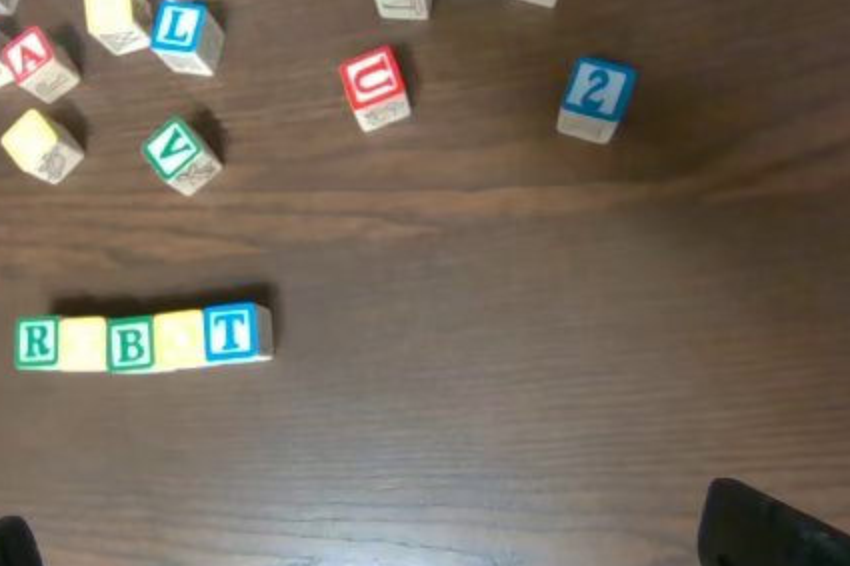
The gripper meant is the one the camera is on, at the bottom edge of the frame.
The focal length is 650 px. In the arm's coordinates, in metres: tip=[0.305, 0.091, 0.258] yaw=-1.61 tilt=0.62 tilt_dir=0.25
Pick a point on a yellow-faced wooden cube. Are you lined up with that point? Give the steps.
Yellow-faced wooden cube: at (83, 331)
Where the gripper would land if it went straight down: (452, 461)
Gap right in the image ≈ -0.208 m
Gap up in the image ≈ 0.073 m
Image right, in the arm's axes = (cos(yaw), sin(yaw)) = (cos(-1.61), sin(-1.61)) = (-0.039, -0.999)
Image up, in the arm's axes = (-sin(yaw), cos(yaw)) = (0.999, -0.039)
Move = gap right · image right + gap up · image up = -0.208 · (-0.039, -0.999) + 0.073 · (0.999, -0.039) = (0.081, 0.205) m
New position = tip + move = (0.305, 0.091) + (0.081, 0.205) = (0.386, 0.296) m
Length of the move = √(0.081² + 0.205²) = 0.220 m
Lined up (within 0.02 m)? 0.220 ≥ 0.02, so no
